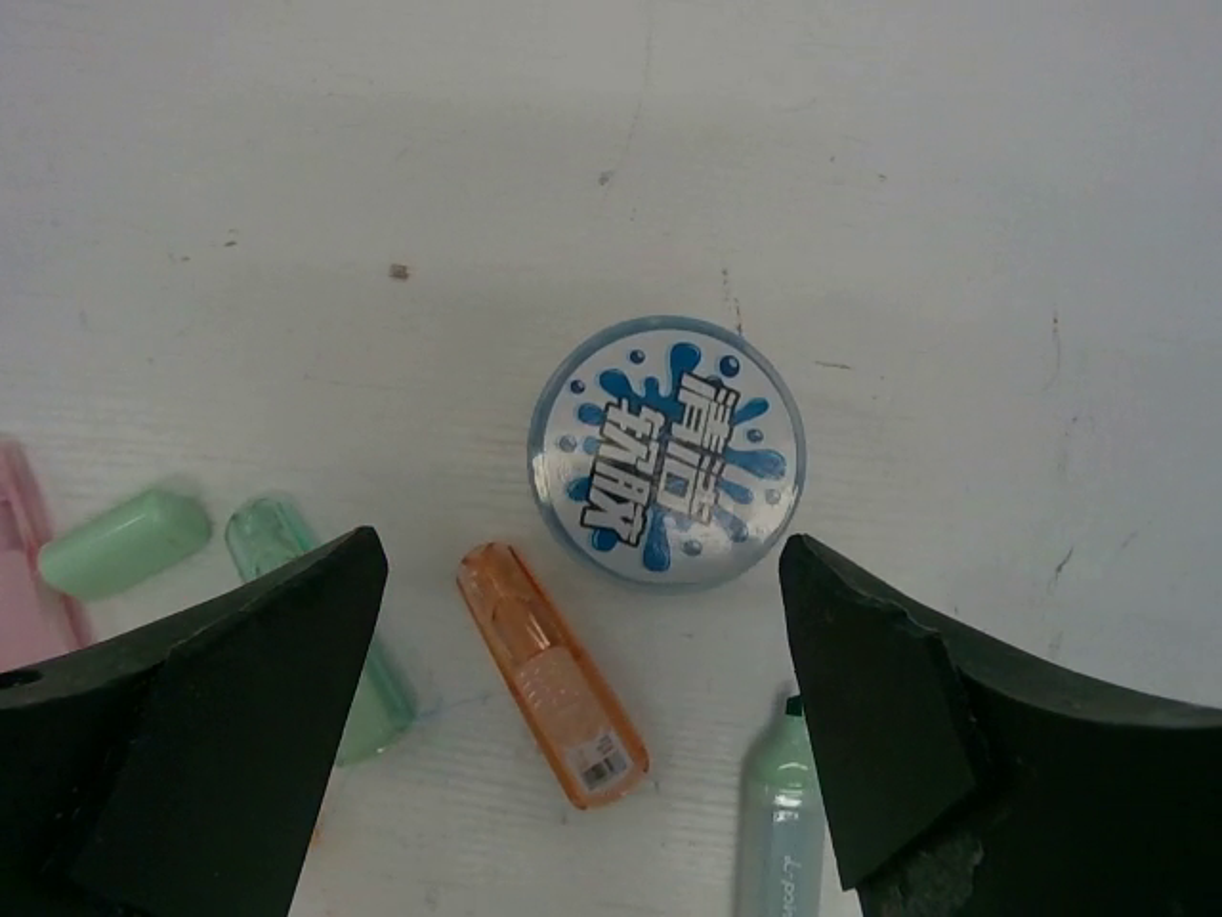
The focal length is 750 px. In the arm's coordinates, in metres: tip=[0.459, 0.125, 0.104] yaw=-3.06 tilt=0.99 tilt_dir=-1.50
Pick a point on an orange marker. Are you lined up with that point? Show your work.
Orange marker: at (575, 715)
Spot straight below the gripper: (582, 552)
Error right in the picture ≈ -0.003 m
Error up in the picture ≈ -0.048 m
Picture right, in the arm's axes = (cos(yaw), sin(yaw)) = (cos(-3.06), sin(-3.06)) = (-0.997, -0.082)
Picture up, in the arm's axes = (-sin(yaw), cos(yaw)) = (0.082, -0.997)
Move = error right × picture right + error up × picture up = -0.003 × (-0.997, -0.082) + (-0.048) × (0.082, -0.997) = (-0.001, 0.048) m
New position = tip + move = (0.459, 0.125) + (-0.001, 0.048) = (0.458, 0.173) m
Distance to move = √((-0.001)² + 0.048²) = 0.048 m
Lined up (within 0.02 m)? 0.048 ≥ 0.02, so no
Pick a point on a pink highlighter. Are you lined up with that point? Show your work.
Pink highlighter: at (44, 625)
Spot straight below the gripper: (582, 552)
Error right in the picture ≈ -0.161 m
Error up in the picture ≈ -0.023 m
Picture right, in the arm's axes = (cos(yaw), sin(yaw)) = (cos(-3.06), sin(-3.06)) = (-0.997, -0.082)
Picture up, in the arm's axes = (-sin(yaw), cos(yaw)) = (0.082, -0.997)
Move = error right × picture right + error up × picture up = -0.161 × (-0.997, -0.082) + (-0.023) × (0.082, -0.997) = (0.159, 0.036) m
New position = tip + move = (0.459, 0.125) + (0.159, 0.036) = (0.618, 0.161) m
Distance to move = √(0.159² + 0.036²) = 0.163 m
Lined up (within 0.02 m)? 0.163 ≥ 0.02, so no
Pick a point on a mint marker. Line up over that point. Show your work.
Mint marker: at (783, 820)
Spot straight below the gripper: (582, 552)
Error right in the picture ≈ 0.059 m
Error up in the picture ≈ -0.079 m
Picture right, in the arm's axes = (cos(yaw), sin(yaw)) = (cos(-3.06), sin(-3.06)) = (-0.997, -0.082)
Picture up, in the arm's axes = (-sin(yaw), cos(yaw)) = (0.082, -0.997)
Move = error right × picture right + error up × picture up = 0.059 × (-0.997, -0.082) + (-0.079) × (0.082, -0.997) = (-0.065, 0.074) m
New position = tip + move = (0.459, 0.125) + (-0.065, 0.074) = (0.394, 0.199) m
Distance to move = √((-0.065)² + 0.074²) = 0.098 m
Lined up before the move (within 0.02 m)? 0.098 ≥ 0.02, so no
